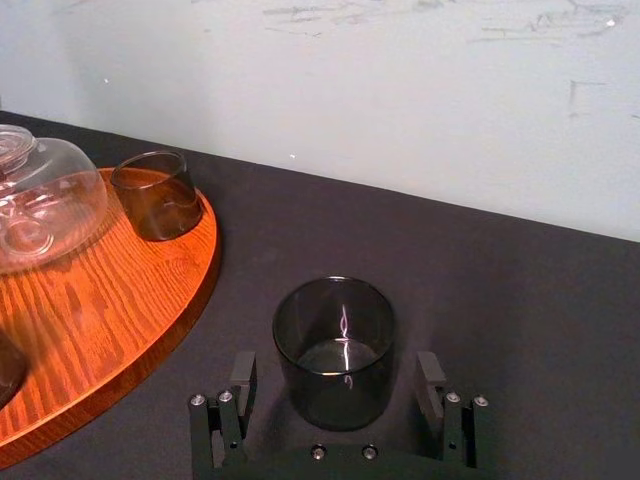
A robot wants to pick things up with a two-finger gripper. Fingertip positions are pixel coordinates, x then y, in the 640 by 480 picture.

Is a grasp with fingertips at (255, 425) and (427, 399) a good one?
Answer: No

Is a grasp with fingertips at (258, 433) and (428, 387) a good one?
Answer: No

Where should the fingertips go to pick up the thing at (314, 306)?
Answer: [[261, 360], [414, 347]]

